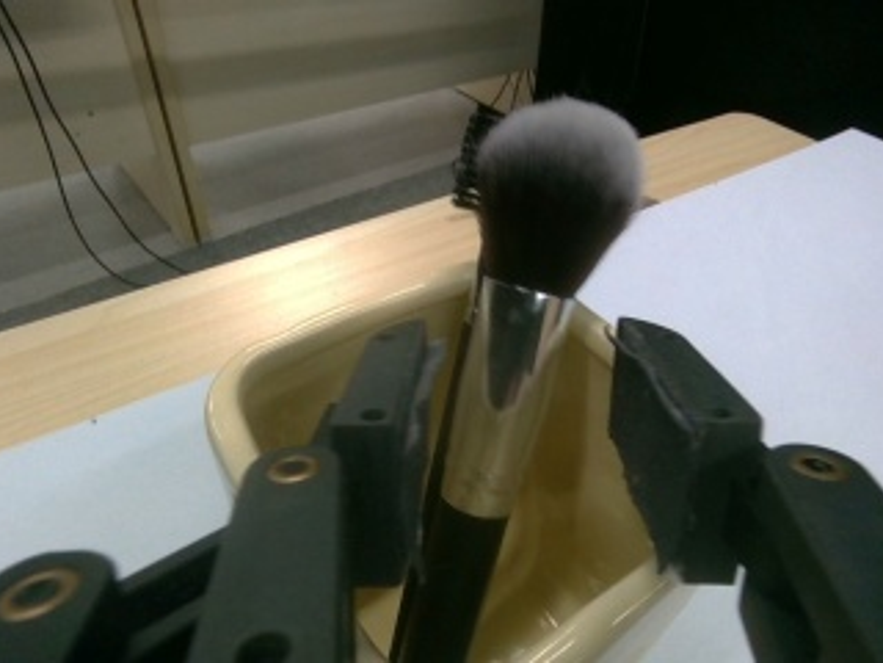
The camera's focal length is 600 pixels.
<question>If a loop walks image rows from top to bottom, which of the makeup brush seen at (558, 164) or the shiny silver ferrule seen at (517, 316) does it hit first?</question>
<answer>The makeup brush.</answer>
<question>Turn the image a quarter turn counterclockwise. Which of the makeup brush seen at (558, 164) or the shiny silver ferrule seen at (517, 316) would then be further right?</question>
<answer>The shiny silver ferrule.</answer>
